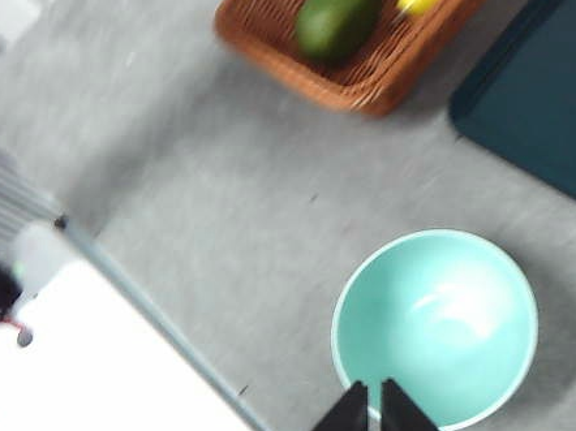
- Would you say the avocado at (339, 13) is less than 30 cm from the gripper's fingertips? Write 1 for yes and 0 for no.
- 0
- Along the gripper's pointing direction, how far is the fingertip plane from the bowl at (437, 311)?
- 0.253 m
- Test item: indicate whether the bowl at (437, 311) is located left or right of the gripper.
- right
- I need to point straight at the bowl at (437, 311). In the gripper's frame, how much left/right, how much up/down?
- 0.044 m to the right and 0.105 m down
